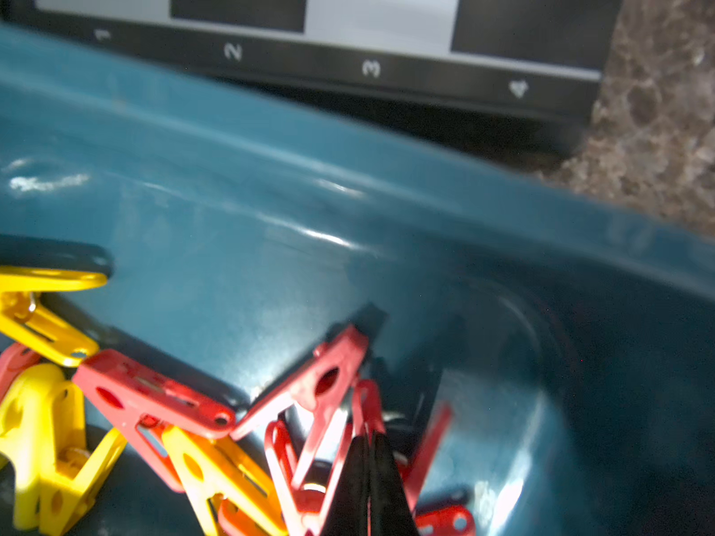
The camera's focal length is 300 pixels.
Depth estimate for pixel 489,62, please.
A: 64mm
B: 45mm
C: 32mm
D: 90mm
=> A
Looking at this photo, what's the depth of pixel 388,443?
A: 85mm
B: 138mm
=> A
need distance pixel 227,234 to pixel 389,354
A: 20mm
B: 66mm
C: 36mm
=> B
How much further from the camera does pixel 456,288 appear to be than pixel 468,100?
A: 31mm
B: 18mm
=> A
Can you tell how far pixel 389,354 is from the camera?
A: 319mm
B: 102mm
C: 181mm
D: 562mm
=> B
How much distance lies between pixel 388,443 and pixel 456,288, point to point?
A: 48mm
B: 33mm
=> A
What's the depth of pixel 227,234 in this frame?
A: 392mm
B: 102mm
C: 52mm
D: 200mm
=> B
Along the viewing direction, how far away is pixel 696,86?
A: 39mm
B: 8mm
C: 18mm
D: 85mm
=> D
